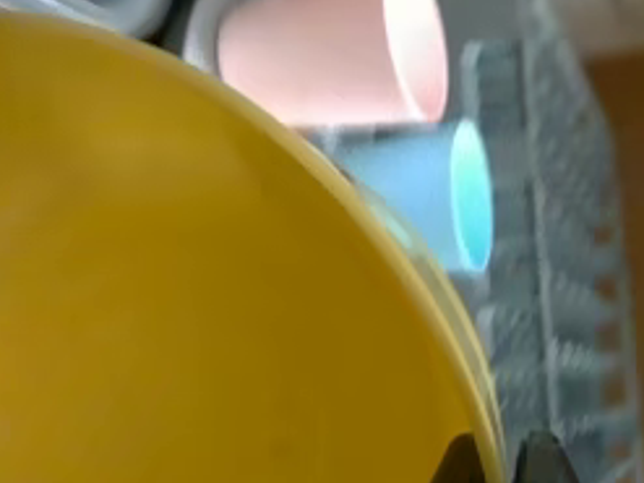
How far away does point [186, 387] sit from the point where this was shot in inches? Just the number.
=> 5.6
Check whether the distance from the camera to point [324, 405] is below 2 inches. Reply YES or NO.
=> NO.
So how far away from us is point [168, 157] in this picture in inches? Just the number.
=> 5.1
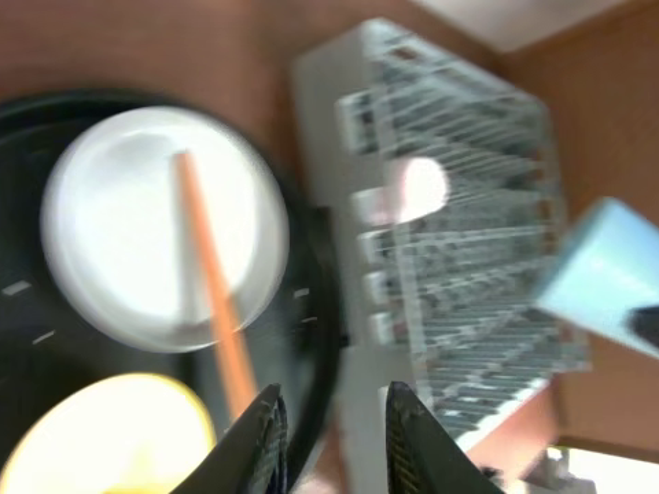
How far away does point [114, 77] sit from the point where this was shot in inches? Just the number.
=> 13.8
Check whether the distance from the camera to point [161, 449] is below 5.8 inches. Reply YES or NO.
=> NO.
So how far away from us is point [238, 378] in this picture in inches? Just the number.
=> 13.6
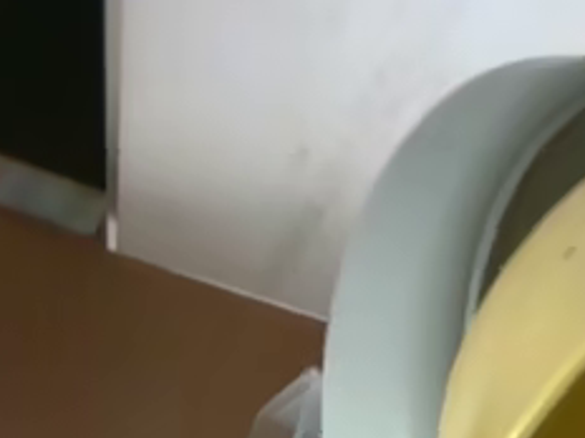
How far away does point [152, 28] sit from the point where this was shot in inches? Just the number.
=> 29.0
Check whether the distance from the camera to point [520, 6] is below 13 inches. Reply YES or NO.
=> NO.
So how far away from us is point [41, 255] in this picture in inches? Just the number.
=> 48.3
